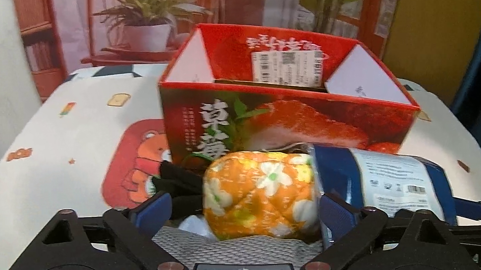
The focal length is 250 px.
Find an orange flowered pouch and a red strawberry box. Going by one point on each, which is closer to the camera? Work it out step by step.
Orange flowered pouch: pixel (255, 192), depth ≈ 20.1 cm
Red strawberry box: pixel (238, 88), depth ≈ 24.0 cm
Depths: 20.1 < 24.0
Closer: orange flowered pouch
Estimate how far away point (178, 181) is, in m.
0.248
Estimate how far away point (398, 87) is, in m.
0.288
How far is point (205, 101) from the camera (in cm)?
25.1
